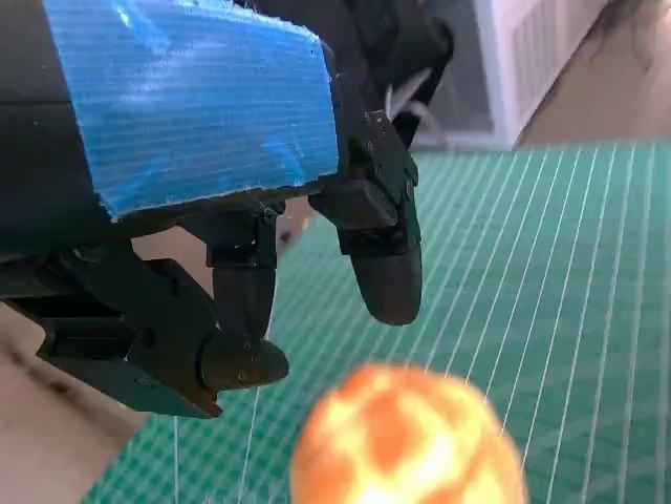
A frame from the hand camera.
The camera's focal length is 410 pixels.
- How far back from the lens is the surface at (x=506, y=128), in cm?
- 150.7 centimetres
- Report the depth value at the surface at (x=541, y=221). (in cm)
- 23.9 centimetres
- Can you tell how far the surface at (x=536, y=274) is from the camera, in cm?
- 21.2 centimetres
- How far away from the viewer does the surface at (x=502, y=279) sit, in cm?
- 21.7 centimetres
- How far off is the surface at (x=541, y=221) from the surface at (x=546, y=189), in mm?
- 32 millimetres
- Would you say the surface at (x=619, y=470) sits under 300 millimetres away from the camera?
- yes
